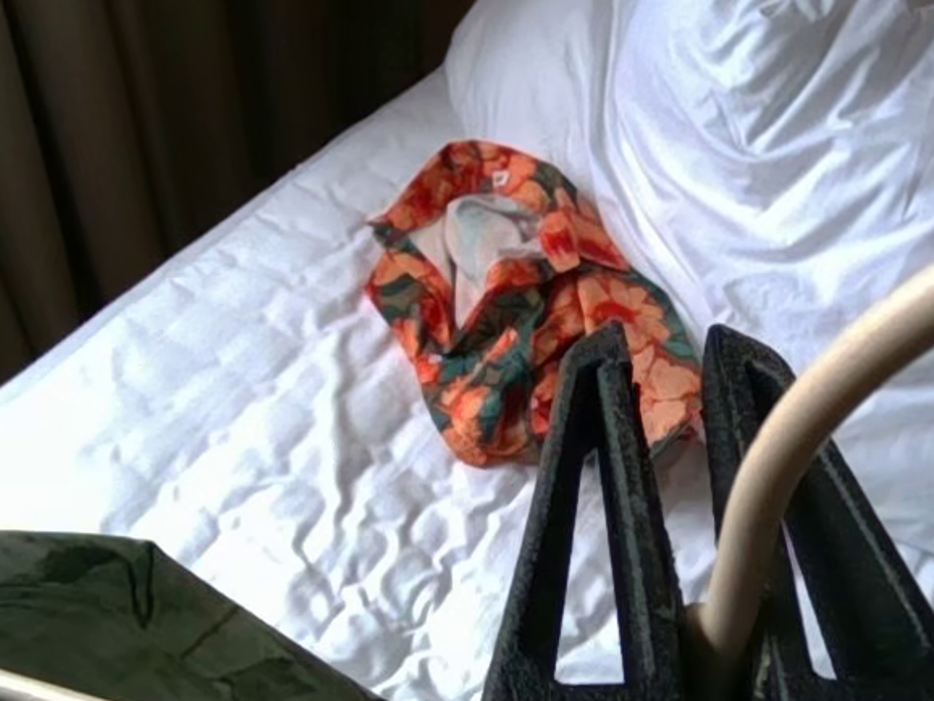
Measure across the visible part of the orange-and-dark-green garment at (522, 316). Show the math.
Physical size ≈ 23.0 cm
Opposite edges: (415, 374), (628, 261)
Size in pixels = √((628 − 415)² + (374 − 261)²) = 241 px
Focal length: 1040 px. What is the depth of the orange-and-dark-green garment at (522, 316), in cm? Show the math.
Depth = focal length × physical size ÷ size in pixels = 1040 × 23.0 ÷ 241 = 99.3 cm
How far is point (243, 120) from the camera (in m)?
1.949
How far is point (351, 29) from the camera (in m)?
2.049
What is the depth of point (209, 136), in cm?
186.9
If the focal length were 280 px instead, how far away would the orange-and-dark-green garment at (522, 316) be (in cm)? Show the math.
Depth = focal length × physical size ÷ size in pixels = 280 × 23.0 ÷ 241 = 26.7 cm
